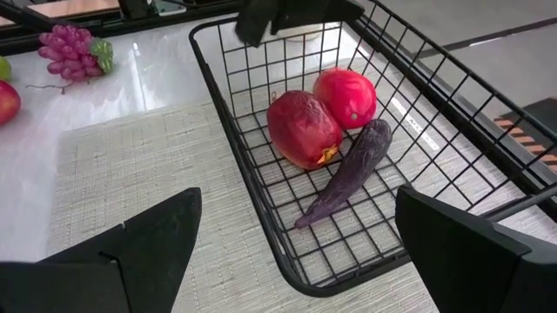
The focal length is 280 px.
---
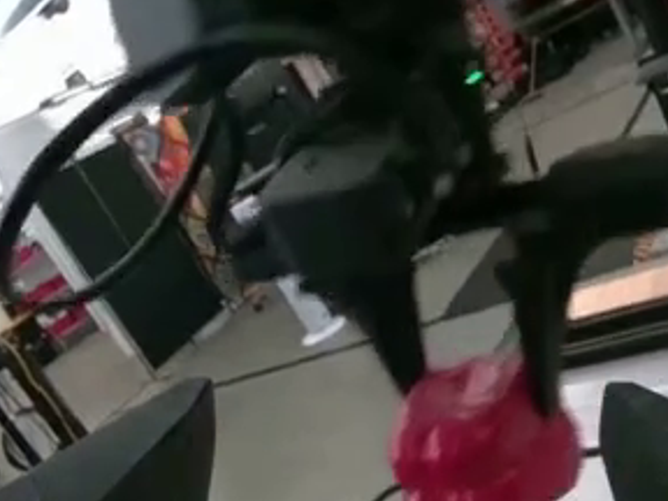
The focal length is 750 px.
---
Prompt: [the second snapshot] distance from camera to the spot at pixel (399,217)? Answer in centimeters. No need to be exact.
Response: 23 centimeters

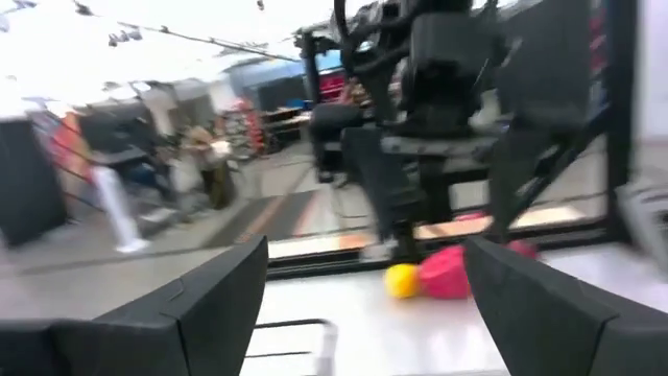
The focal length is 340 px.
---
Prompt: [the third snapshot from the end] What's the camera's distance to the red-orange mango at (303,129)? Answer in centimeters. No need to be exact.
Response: 29 centimeters

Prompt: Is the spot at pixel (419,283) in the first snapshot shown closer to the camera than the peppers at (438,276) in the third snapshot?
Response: yes

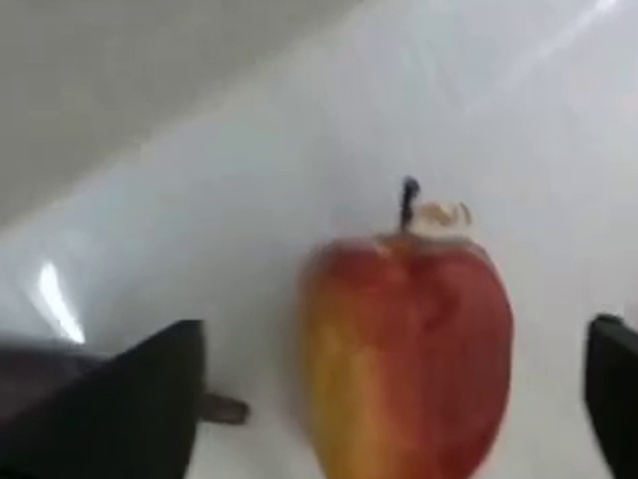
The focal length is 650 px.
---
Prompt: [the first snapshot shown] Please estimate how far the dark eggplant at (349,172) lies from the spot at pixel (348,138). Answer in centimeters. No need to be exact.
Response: 7 centimeters

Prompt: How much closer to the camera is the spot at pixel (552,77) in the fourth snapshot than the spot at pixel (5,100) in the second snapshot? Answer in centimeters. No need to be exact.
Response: 456 centimeters

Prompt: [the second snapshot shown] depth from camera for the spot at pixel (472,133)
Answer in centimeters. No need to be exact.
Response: 28 centimeters

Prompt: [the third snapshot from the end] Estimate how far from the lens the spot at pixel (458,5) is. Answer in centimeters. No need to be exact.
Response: 28 centimeters

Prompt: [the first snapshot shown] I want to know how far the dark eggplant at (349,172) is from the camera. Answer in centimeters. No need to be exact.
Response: 30 centimeters

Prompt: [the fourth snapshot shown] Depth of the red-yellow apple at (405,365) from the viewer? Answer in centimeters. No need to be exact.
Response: 18 centimeters

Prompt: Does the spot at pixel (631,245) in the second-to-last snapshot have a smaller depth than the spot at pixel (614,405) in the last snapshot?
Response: no

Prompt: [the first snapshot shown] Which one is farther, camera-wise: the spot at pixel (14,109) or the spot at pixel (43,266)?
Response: the spot at pixel (14,109)

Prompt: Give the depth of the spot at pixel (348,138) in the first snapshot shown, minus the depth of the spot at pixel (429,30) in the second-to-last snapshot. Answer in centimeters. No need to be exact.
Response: 15 centimeters

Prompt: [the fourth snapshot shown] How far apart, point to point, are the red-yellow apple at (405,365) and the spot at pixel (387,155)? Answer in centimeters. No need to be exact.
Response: 10 centimeters

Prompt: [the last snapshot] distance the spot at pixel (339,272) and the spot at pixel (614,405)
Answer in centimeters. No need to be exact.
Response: 10 centimeters

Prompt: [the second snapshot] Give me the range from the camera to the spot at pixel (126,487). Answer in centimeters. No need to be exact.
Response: 7 centimeters

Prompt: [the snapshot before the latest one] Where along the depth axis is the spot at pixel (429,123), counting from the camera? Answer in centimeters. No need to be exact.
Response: 24 centimeters

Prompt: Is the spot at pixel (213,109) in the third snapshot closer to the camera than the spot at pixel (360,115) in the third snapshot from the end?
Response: no

